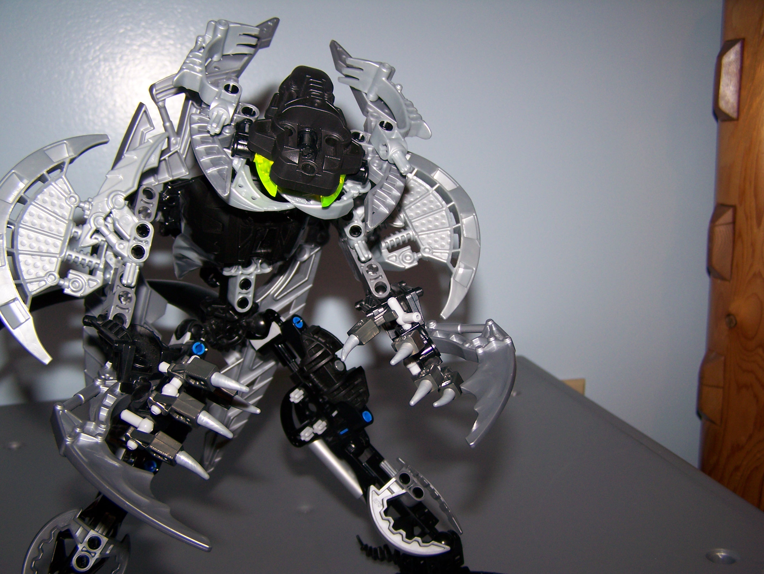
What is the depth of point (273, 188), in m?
0.286
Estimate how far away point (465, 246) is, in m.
0.331
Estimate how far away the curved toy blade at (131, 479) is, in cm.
25.6
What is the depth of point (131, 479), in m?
0.253
